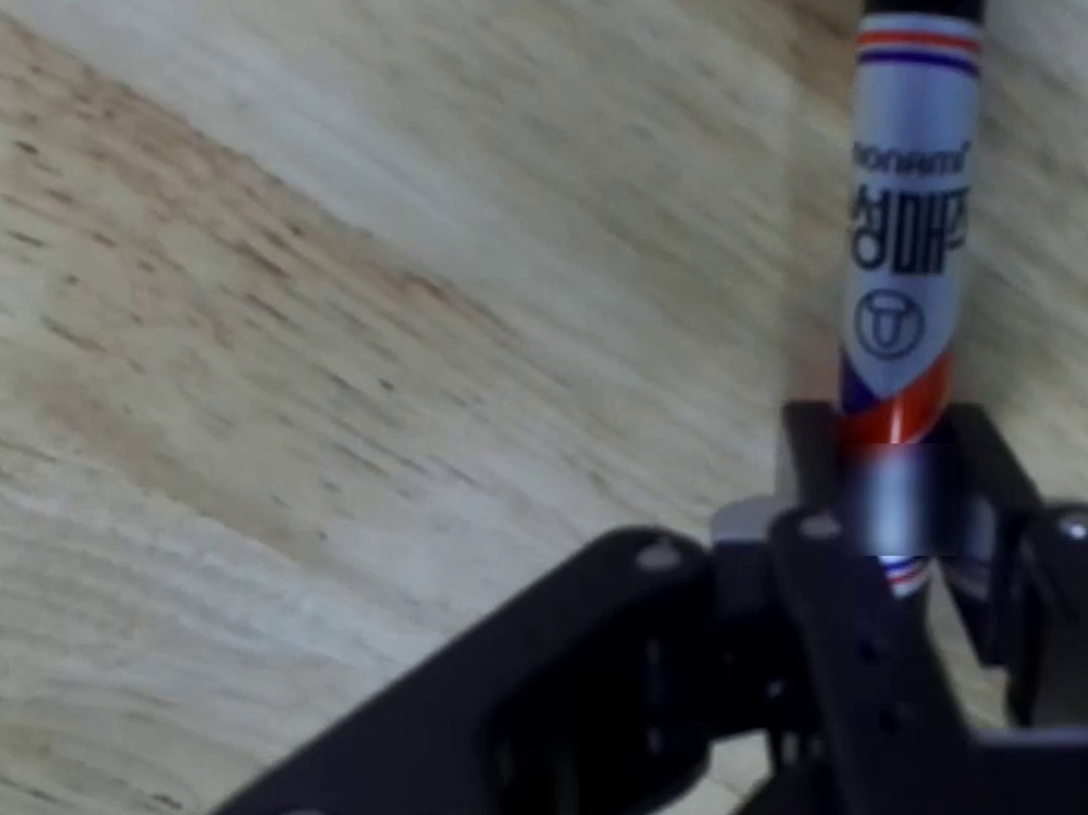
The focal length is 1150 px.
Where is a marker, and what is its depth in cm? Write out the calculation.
Pixel: (910, 225)
Edges: (854, 119), (976, 128)
Apparent size = √((976 - 854)² + (128 - 119)²) = 122 px
Real size ≈ 1.5 cm
Distance from the camera = focal length · real size / apparent size = 1150 · 1.5 / 122 = 14.1 cm
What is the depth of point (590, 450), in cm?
17.2
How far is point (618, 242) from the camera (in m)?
0.16
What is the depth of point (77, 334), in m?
0.16
